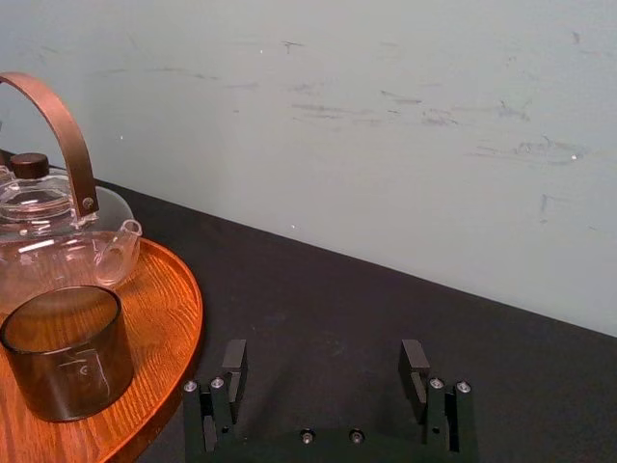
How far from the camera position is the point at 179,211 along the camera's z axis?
0.526 meters

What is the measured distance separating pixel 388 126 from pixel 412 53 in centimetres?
6.8

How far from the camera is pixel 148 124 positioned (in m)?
0.516

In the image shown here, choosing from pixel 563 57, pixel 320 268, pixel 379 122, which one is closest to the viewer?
pixel 563 57

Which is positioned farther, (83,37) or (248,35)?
(83,37)

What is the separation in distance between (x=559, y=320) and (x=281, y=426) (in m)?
0.299

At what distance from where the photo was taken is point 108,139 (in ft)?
1.855

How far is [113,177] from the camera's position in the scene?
59.4 cm

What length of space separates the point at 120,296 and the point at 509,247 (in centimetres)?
37.3

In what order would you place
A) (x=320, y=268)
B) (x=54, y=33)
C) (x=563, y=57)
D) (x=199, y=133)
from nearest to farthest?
(x=563, y=57) < (x=320, y=268) < (x=199, y=133) < (x=54, y=33)

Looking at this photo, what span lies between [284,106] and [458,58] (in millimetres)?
180

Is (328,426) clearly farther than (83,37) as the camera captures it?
No

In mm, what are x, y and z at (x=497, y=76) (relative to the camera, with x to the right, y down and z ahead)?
(159, -137, 320)

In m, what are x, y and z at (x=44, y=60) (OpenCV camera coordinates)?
(-0.395, -0.263, 0.558)

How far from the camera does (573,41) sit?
292 mm

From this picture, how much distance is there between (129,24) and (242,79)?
0.571 feet

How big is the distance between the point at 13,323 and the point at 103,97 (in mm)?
406

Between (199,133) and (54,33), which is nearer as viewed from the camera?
(199,133)

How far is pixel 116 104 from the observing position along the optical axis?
0.529 m

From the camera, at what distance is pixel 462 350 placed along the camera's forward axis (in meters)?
0.322

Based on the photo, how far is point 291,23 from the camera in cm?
37.8

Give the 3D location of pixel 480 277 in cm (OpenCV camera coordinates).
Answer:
(17.6, 4.2, 39.3)

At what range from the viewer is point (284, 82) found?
405mm
